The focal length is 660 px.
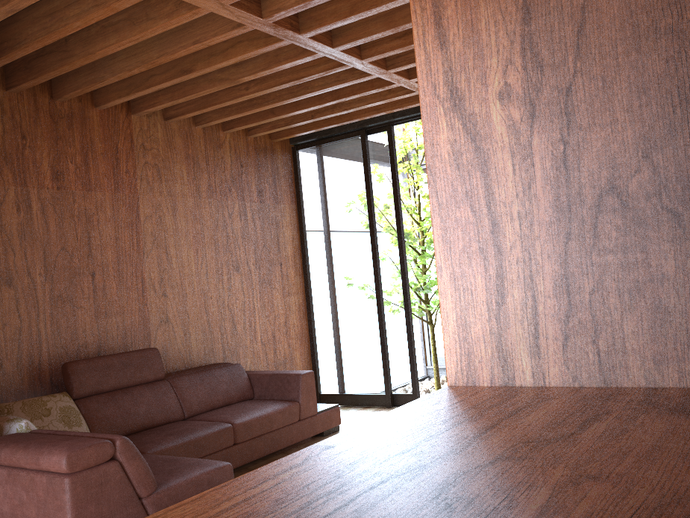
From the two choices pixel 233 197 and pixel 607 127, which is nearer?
pixel 607 127

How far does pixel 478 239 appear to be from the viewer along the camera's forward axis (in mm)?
802

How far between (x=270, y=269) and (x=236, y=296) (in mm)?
454

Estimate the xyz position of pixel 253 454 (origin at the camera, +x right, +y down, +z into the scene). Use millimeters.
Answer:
(-546, 1163, 3965)

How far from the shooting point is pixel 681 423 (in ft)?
1.76

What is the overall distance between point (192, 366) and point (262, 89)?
6.43 feet

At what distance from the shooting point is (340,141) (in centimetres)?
556

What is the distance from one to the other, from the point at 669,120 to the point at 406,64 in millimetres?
3383

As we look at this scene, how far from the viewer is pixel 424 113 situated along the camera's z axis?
839 mm

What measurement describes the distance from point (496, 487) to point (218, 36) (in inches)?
124

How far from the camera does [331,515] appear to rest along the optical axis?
41 cm

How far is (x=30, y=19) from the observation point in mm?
3128

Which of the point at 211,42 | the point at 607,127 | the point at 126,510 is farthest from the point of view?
the point at 211,42

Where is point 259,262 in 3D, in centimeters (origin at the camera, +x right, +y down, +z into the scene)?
(-69, 3, 535)

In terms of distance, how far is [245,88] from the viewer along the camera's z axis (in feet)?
14.0

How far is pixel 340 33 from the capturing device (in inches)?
138

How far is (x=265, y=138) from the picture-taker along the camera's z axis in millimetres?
5566

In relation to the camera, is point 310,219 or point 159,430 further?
point 310,219

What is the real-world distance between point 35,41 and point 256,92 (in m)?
1.40

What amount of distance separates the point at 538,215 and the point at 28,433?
264 centimetres

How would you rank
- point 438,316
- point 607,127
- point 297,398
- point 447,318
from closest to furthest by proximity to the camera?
point 607,127
point 447,318
point 297,398
point 438,316

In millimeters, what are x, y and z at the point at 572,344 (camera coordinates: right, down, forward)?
(258, 97, 740)

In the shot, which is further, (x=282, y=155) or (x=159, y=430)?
(x=282, y=155)
